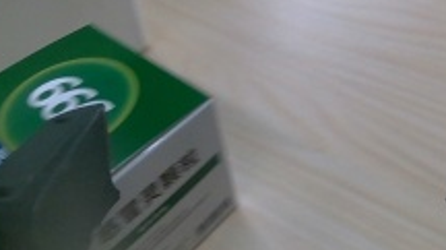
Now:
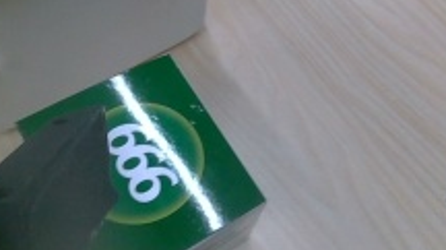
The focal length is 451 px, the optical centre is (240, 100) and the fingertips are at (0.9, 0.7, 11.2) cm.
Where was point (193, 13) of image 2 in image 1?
[125, 21]
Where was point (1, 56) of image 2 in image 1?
out of view
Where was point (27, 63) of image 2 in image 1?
out of view
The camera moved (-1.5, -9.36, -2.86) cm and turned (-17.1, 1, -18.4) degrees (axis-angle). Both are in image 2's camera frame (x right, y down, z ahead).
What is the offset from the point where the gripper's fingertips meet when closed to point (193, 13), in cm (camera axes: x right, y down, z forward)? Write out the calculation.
In image 1: (125, 21)
Lens distortion: small
Corrected for the turn = (125, 21) rotated by (17.1, -1, 18.4) degrees = (160, -168)
Parallax in y = -168 - 13 = -181 px
Pixels from centre = -168 - 100 = -268 px
Depth = (focal length · move down - pixels from centre · move ahead) / parallax = (451 · (-9.36) - (-268) · (-2.86)) / (-181) = (-4221.36 - 766.48) / (-181) = -4987.84 / (-181) = 27.6 cm
Right of the camera = (x - centre x) · depth / focal length = (193 - 240) · 27.6 / 451 = -2.9 cm
Down from the camera = (y - centre y) · depth / focal length = (13 - 100) · 27.6 / 451 = -5.3 cm
From the fingertips = (right, down, depth) - fingertips = (-2.9, -5.3, 27.6) - (0.9, 0.7, 11.2) = (-3.8, -6.0, 16.4) cm
Would the fingertips close on that exact spot? no
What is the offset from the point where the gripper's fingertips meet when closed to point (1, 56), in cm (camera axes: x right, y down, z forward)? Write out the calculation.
In image 1: out of view, so can't triangulate
Estimated depth ≈ 20.7 cm
Right of the camera = (x - centre x) · depth / focal length = (1 - 240) · 20.7 / 451 = -11.0 cm
Down from the camera = (y - centre y) · depth / focal length = (56 - 100) · 20.7 / 451 = -2.0 cm
From the fingertips = (right, down, depth) - fingertips = (-11.0, -2.0, 20.7) - (0.9, 0.7, 11.2) = (-11.9, -2.7, 9.5) cm
Would the fingertips close on that exact spot? no
